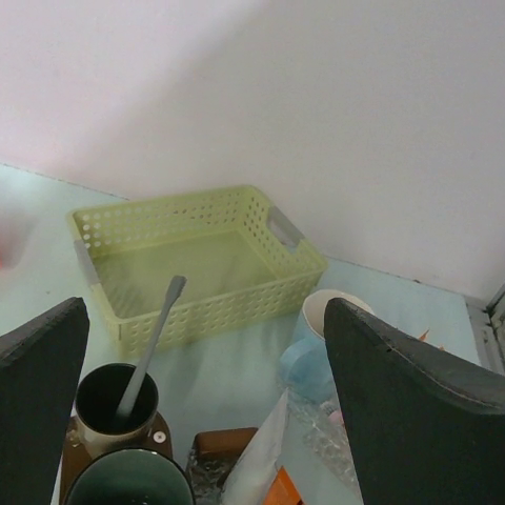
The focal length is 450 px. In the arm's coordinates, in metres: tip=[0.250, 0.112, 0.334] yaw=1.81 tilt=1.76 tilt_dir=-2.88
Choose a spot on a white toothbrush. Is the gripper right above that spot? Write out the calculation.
White toothbrush: pixel (152, 342)
Where the gripper would land: below the picture
Error right in the picture: about -0.023 m
Error up in the picture: about 0.142 m
Picture right, in the arm's axes = (cos(yaw), sin(yaw)) = (cos(1.81), sin(1.81)) = (-0.237, 0.972)
Picture up, in the arm's axes = (-sin(yaw), cos(yaw)) = (-0.972, -0.237)
Move = error right * picture right + error up * picture up = -0.023 * (-0.237, 0.972) + 0.142 * (-0.972, -0.237) = (-0.133, -0.056) m
Goal = tip + move = (0.250, 0.112) + (-0.133, -0.056) = (0.117, 0.056) m
Distance to move = sqrt((-0.133)^2 + (-0.056)^2) = 0.144 m
Lined up (within 0.02 m)? 0.144 >= 0.02, so no
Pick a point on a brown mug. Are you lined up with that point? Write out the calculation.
Brown mug: pixel (110, 403)
Where the gripper would land: below the picture
Error right in the picture: about -0.055 m
Error up in the picture: about 0.116 m
Picture right, in the arm's axes = (cos(yaw), sin(yaw)) = (cos(1.81), sin(1.81)) = (-0.237, 0.972)
Picture up, in the arm's axes = (-sin(yaw), cos(yaw)) = (-0.972, -0.237)
Move = error right * picture right + error up * picture up = -0.055 * (-0.237, 0.972) + 0.116 * (-0.972, -0.237) = (-0.100, -0.081) m
Goal = tip + move = (0.250, 0.112) + (-0.100, -0.081) = (0.150, 0.031) m
Distance to move = sqrt((-0.100)^2 + (-0.081)^2) = 0.129 m
Lined up (within 0.02 m)? 0.129 >= 0.02, so no
